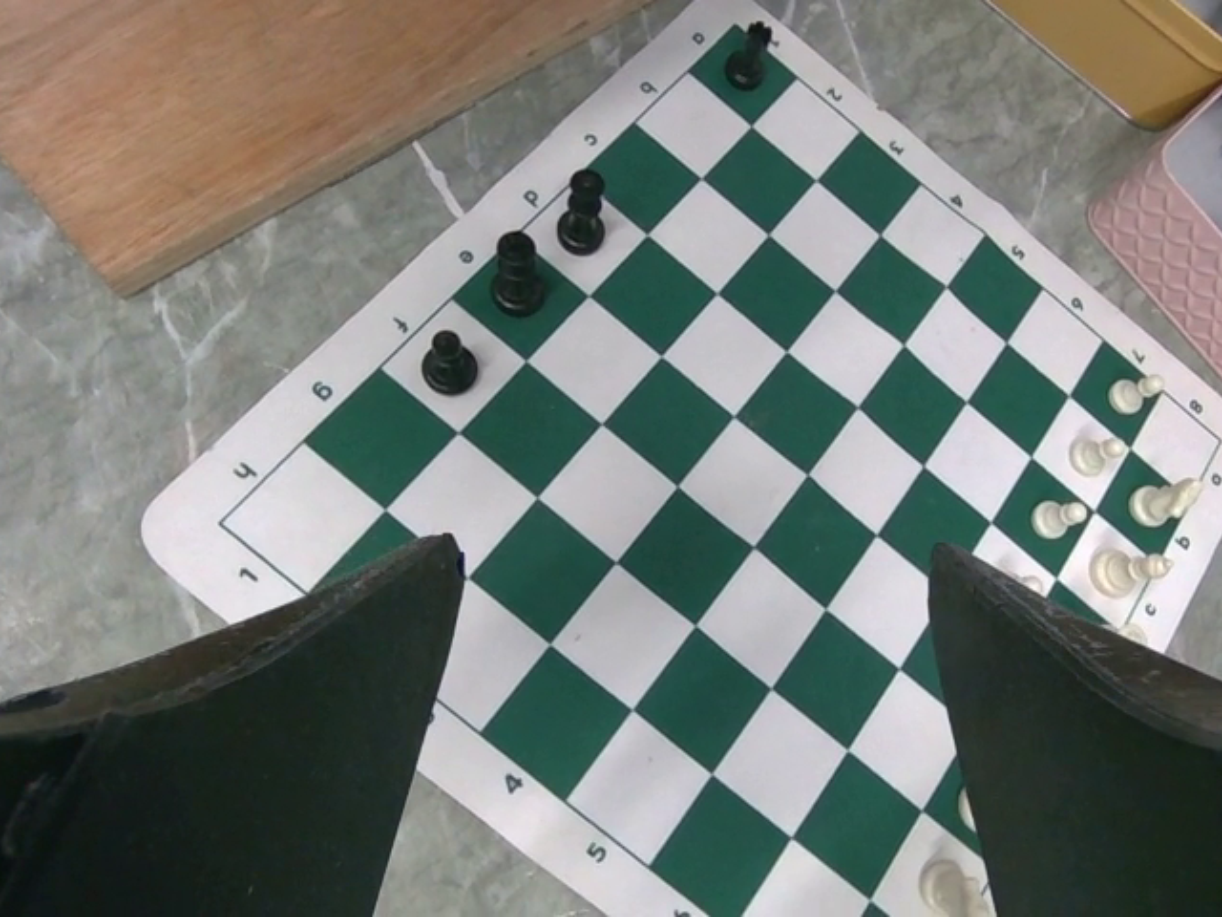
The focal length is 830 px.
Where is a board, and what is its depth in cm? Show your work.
Location: (791, 392)
Edges: (469, 808), (980, 194)
Size in pixels = √((980 − 469)² + (808 − 194)²) = 799 px
Actual size ≈ 33.1 cm
Distance from the camera = focal length × actual size / size in pixels = 830 × 33.1 / 799 = 34.4 cm
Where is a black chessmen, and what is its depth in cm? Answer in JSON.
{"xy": [516, 285], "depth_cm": 30.1}
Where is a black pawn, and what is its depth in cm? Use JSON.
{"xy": [577, 224], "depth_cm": 31.6}
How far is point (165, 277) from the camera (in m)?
0.286
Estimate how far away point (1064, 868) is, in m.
0.089
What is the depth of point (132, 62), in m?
0.290
